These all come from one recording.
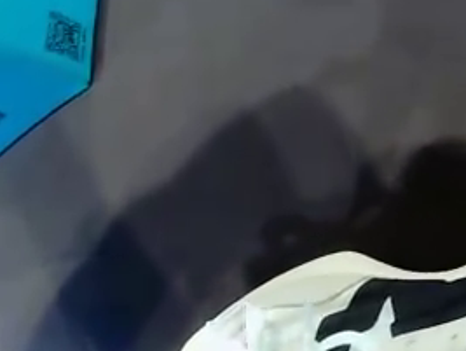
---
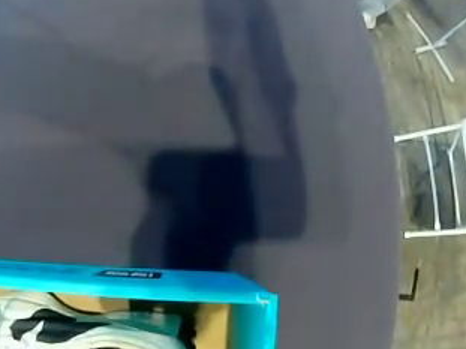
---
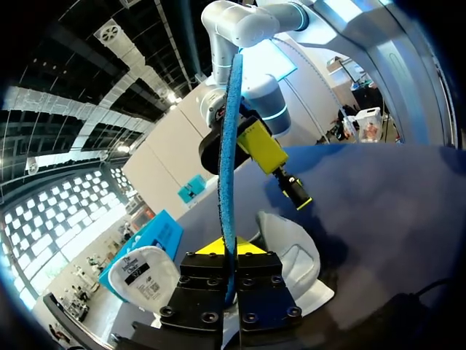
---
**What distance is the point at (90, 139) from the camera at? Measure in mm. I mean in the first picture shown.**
The depth of the point at (90, 139) is 312 mm.

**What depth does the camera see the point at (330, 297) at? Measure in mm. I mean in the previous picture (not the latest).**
Relative to the camera, the point at (330, 297) sits at a depth of 354 mm.

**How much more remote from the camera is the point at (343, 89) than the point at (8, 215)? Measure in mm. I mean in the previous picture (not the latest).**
Relative to the camera, the point at (343, 89) is deeper than the point at (8, 215) by 115 mm.

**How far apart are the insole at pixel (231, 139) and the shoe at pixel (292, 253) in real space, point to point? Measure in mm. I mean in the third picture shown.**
Going straight from the insole at pixel (231, 139) to the shoe at pixel (292, 253) covers 99 mm.

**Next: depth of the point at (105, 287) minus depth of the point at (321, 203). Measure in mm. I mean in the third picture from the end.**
Measured from the camera, the point at (105, 287) sits behind the point at (321, 203) by 79 mm.

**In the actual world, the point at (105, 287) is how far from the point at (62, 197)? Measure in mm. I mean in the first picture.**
Measured in 3D, the distance from the point at (105, 287) to the point at (62, 197) is 96 mm.

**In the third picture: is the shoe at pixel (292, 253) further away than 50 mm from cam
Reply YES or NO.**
YES

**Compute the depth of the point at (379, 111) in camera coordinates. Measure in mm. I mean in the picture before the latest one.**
From the look of it, the point at (379, 111) is 426 mm from the camera.

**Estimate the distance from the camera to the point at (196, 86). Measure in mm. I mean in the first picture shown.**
The camera's distance to the point at (196, 86) comes out to 264 mm.

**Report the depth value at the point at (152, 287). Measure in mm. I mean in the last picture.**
The estimated depth of the point at (152, 287) from the camera is 126 mm.

